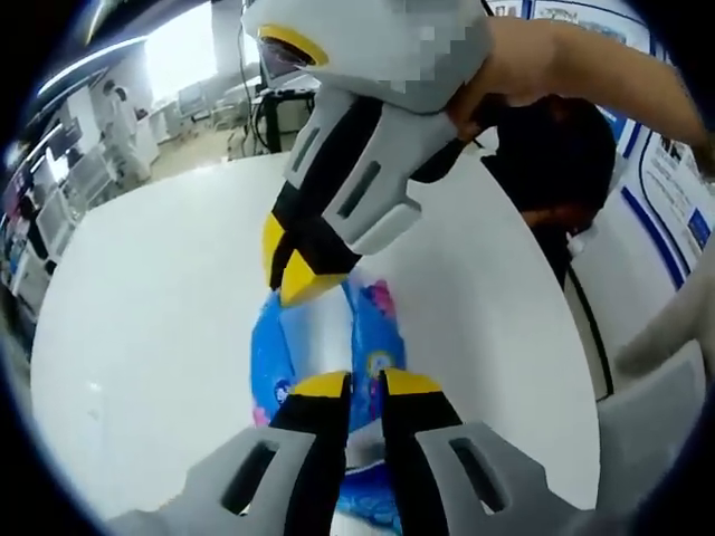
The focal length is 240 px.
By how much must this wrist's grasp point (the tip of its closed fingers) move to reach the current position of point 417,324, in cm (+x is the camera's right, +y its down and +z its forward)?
(4.8, 0.1, 7.7)

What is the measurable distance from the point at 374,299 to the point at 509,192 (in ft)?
2.408

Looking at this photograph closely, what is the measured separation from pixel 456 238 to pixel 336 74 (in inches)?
9.33

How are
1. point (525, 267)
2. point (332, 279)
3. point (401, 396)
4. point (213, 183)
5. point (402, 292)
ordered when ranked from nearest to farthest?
point (401, 396), point (332, 279), point (402, 292), point (525, 267), point (213, 183)

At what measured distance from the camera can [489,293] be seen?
0.726 feet

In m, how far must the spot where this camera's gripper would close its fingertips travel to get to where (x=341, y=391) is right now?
0.036

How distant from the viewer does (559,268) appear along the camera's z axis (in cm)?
54.7

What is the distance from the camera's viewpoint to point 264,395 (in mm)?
116

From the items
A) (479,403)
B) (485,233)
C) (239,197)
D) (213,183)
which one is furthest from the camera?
(213,183)

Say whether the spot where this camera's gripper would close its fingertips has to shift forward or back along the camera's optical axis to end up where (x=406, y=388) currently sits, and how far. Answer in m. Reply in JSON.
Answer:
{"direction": "back", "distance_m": 0.034}

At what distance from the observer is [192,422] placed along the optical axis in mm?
129

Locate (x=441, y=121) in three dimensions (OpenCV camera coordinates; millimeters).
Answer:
(26, -49, 66)

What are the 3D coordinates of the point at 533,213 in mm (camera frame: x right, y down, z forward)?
(539, -167, 609)

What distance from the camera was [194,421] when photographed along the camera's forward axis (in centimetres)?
13.0

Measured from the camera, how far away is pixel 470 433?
55mm

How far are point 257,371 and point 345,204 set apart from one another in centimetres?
11.1

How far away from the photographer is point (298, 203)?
0.115m

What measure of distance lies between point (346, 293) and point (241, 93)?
205.3 centimetres

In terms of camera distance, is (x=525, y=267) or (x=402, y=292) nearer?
(x=402, y=292)

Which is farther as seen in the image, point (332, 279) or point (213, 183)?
point (213, 183)

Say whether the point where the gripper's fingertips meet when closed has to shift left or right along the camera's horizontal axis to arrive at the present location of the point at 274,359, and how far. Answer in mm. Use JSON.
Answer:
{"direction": "left", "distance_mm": 52}

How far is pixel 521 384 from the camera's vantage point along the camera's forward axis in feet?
0.531

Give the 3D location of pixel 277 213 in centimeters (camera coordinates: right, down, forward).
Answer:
(-5.1, -3.0, 12.7)

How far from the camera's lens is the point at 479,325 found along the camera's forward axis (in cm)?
20.0

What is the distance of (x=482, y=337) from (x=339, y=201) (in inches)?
7.00

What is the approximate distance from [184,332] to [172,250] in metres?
0.134

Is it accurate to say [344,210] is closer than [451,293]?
Yes
